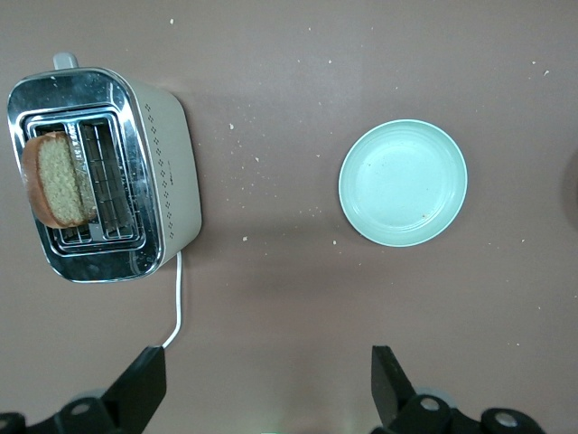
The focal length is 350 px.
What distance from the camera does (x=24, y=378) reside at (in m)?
0.675

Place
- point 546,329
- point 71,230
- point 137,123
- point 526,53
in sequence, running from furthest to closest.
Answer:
point 546,329 → point 526,53 → point 71,230 → point 137,123

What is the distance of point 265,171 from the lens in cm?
56.8

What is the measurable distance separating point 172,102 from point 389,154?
0.336 metres

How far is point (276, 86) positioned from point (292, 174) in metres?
0.137

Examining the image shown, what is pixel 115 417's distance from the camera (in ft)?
0.361

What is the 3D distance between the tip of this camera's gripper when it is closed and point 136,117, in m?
0.329

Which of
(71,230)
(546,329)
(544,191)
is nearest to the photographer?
(71,230)

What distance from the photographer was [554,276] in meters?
0.584

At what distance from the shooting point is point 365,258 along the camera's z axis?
23.31 inches

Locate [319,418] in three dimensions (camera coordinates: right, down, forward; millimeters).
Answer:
(52, 377, 665)

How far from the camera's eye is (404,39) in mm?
517

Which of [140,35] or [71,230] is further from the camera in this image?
[140,35]

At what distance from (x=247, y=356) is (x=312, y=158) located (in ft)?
1.236

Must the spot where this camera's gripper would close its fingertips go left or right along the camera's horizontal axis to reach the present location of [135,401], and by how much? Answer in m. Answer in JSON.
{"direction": "left", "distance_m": 0.045}

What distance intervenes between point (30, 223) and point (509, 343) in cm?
86.8

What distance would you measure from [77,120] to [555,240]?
713mm

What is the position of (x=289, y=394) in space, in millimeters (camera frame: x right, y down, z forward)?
(-5, 327, 657)

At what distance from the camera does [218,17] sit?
1.714ft

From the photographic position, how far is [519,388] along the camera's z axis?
2.071 feet

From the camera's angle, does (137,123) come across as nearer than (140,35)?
Yes

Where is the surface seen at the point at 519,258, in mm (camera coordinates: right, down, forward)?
(381, 62, 580)

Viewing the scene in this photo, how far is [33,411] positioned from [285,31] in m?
0.849

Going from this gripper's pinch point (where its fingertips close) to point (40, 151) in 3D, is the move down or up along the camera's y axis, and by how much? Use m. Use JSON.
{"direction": "up", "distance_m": 0.134}

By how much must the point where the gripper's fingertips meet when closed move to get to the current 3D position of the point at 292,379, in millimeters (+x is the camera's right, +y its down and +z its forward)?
(11, 232, 485)

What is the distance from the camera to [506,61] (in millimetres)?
517

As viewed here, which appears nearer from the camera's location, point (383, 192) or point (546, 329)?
point (383, 192)
